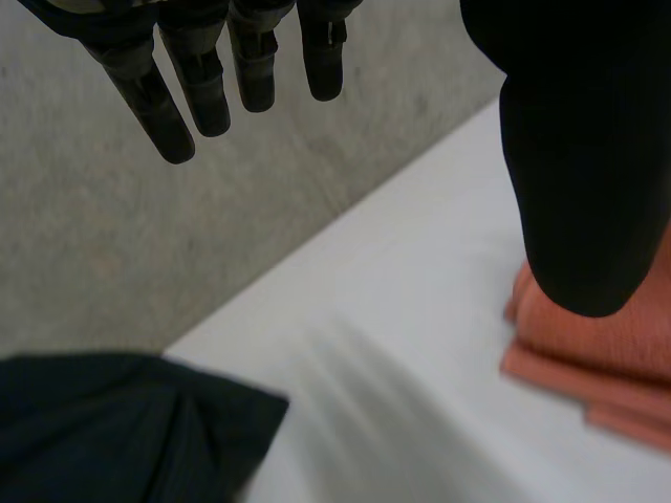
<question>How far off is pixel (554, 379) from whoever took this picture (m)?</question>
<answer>0.235</answer>
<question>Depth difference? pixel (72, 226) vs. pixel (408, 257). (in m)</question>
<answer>0.068</answer>
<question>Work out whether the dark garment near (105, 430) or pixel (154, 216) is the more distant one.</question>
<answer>pixel (154, 216)</answer>
